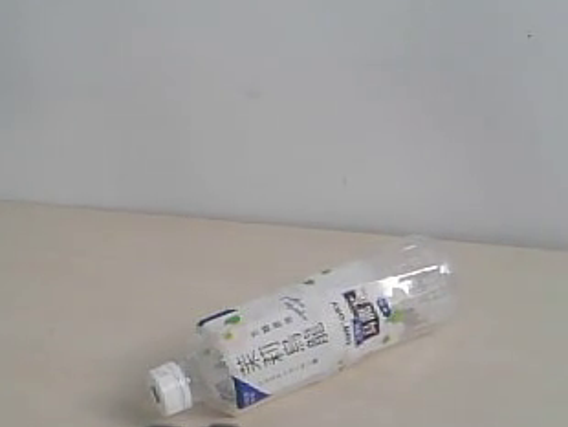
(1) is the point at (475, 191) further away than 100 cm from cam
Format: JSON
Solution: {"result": false}
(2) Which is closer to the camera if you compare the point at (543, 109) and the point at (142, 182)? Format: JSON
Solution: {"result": "point at (543, 109)"}
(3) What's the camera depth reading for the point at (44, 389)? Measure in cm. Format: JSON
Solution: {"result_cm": 62.1}
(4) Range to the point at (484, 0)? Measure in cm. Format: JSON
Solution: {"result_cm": 68.5}
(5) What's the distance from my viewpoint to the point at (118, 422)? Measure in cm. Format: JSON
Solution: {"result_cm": 57.5}
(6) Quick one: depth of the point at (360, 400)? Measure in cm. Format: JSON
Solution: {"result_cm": 57.1}
